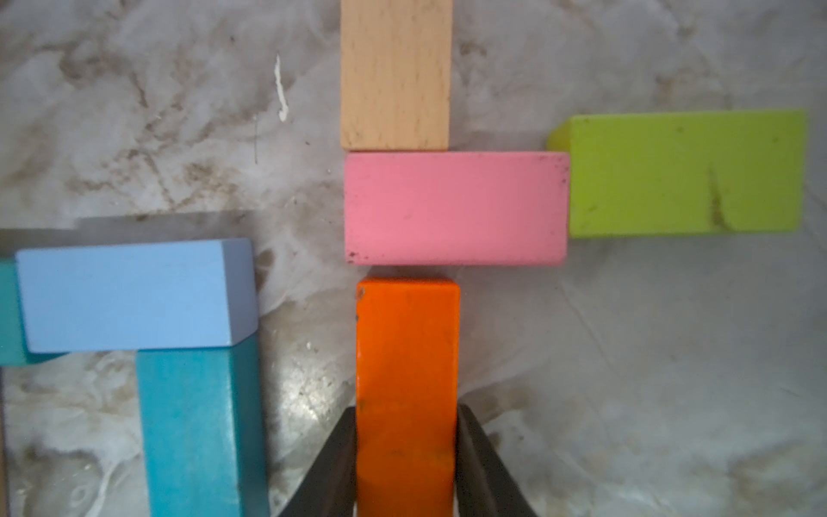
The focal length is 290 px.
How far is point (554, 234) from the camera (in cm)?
7.8
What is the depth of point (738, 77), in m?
0.09
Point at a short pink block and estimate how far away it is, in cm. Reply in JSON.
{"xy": [457, 207], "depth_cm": 7.8}
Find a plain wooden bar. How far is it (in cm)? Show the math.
Pixel: (397, 76)
Opposite edges: (340, 75), (450, 75)
Size in the image = 450 - 340 = 110 px
Real size ~ 2.9 cm
Distance from the camera = focal length * real size / size in the image = 290 * 2.9 / 110 = 7.6 cm
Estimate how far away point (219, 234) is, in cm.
9.5
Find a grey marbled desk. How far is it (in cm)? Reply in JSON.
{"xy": [627, 380], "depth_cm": 9.5}
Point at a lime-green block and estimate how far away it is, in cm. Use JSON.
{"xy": [685, 175], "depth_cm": 7.6}
